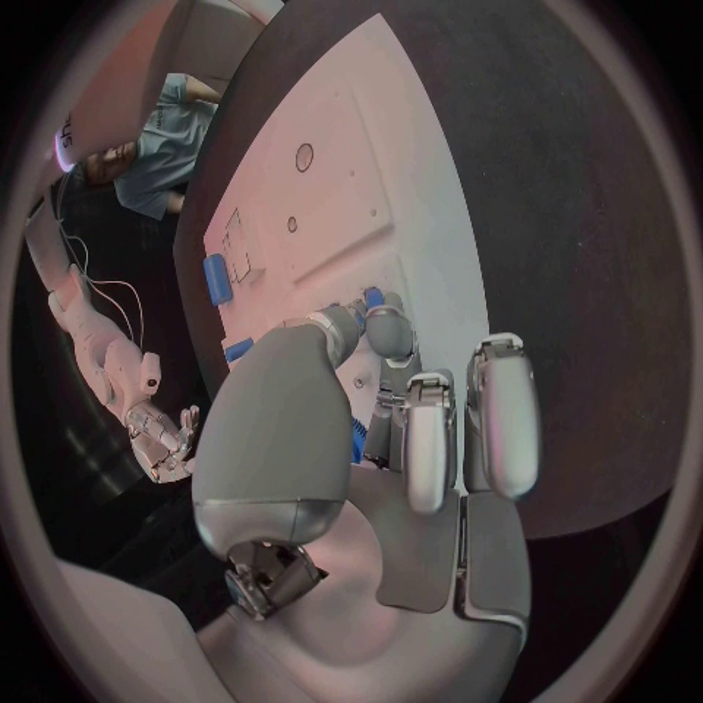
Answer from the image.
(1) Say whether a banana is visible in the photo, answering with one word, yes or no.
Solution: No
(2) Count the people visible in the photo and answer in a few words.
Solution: One person
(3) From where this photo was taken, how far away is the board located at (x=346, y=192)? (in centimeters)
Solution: Roughly 13.5 centimetres.
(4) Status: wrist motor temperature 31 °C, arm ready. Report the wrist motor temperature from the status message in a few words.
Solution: 31 °C
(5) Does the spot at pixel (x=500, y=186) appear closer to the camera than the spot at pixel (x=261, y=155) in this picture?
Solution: Yes.
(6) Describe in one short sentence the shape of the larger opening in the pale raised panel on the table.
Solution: The larger opening is round.
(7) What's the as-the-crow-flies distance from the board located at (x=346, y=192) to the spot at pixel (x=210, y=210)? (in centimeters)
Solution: Roughly 29.6 centimetres.
